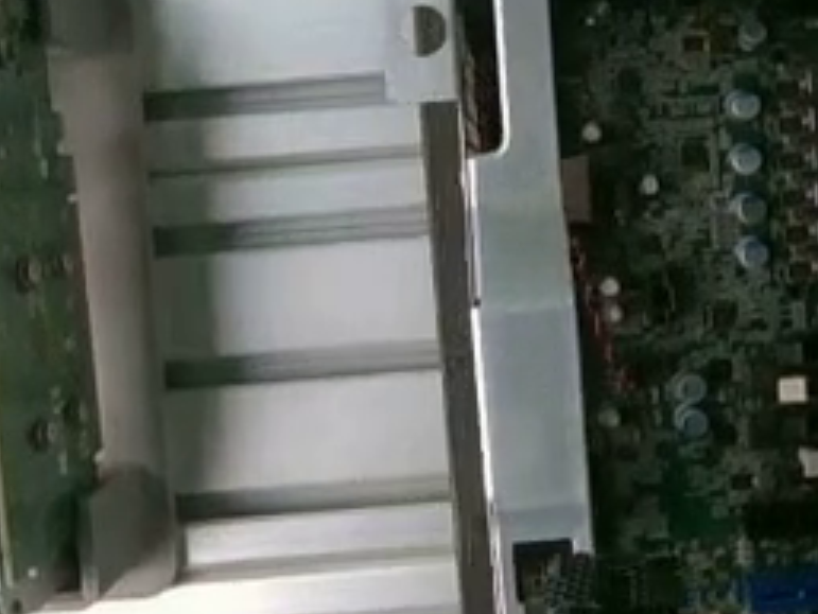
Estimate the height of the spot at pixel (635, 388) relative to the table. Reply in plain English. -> It's 2.0 cm up.
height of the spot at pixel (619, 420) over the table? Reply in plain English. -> Its height is 2.4 cm.
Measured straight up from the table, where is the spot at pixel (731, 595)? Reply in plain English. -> It's 1.7 cm up.
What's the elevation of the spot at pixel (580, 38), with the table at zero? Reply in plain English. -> It's 1.8 cm up.
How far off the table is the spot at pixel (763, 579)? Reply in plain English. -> It's 2.0 cm up.
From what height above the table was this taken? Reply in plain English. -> It's 37.0 cm up.
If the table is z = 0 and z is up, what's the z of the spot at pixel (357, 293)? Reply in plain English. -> It's 0.0 cm up.
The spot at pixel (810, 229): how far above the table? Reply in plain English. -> It's 1.8 cm up.
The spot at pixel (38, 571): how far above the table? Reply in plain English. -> It's 6.2 cm up.
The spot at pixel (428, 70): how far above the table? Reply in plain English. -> It's 15.2 cm up.
